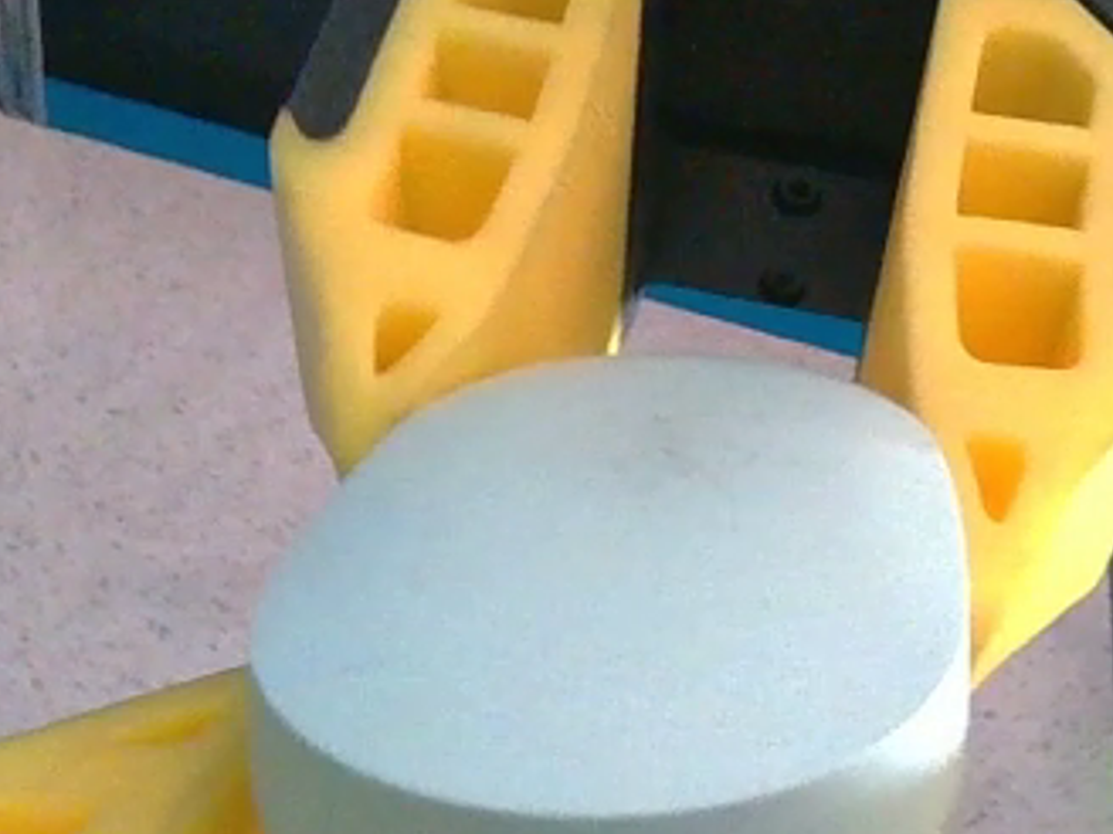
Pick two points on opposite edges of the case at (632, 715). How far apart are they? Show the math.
Real size: about 3.4 cm
Edges: (252, 715), (968, 715)
Size in pixels = 968 - 252 = 716 px
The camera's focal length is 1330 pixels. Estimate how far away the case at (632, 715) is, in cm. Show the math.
Depth = focal length * real size / size in pixels = 1330 * 3.4 / 716 = 6.3 cm
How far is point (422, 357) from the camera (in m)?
0.099
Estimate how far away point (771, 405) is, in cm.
8.6
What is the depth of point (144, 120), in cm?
83.2
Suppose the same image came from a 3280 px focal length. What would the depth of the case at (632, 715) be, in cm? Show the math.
Depth = focal length * real size / size in pixels = 3280 * 3.4 / 716 = 15.6 cm
